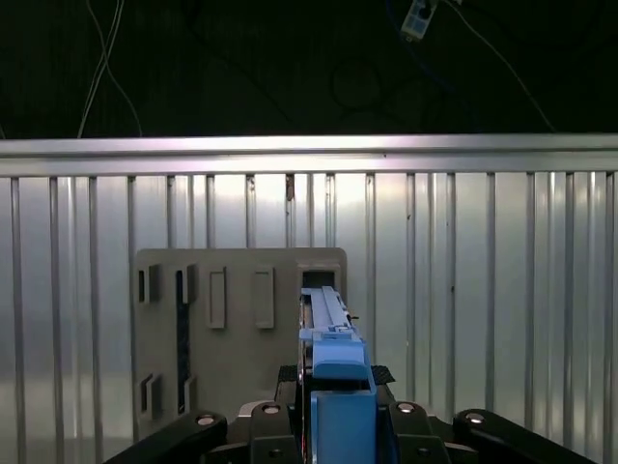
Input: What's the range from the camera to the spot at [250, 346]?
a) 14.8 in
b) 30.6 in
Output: a) 14.8 in
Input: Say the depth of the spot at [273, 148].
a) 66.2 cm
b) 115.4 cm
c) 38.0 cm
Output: c) 38.0 cm
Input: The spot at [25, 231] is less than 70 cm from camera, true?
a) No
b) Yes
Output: b) Yes
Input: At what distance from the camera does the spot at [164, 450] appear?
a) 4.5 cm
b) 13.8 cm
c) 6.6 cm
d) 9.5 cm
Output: d) 9.5 cm
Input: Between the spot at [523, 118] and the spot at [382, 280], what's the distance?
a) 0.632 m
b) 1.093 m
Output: b) 1.093 m
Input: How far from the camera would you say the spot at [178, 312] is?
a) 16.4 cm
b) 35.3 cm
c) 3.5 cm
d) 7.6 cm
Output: b) 35.3 cm
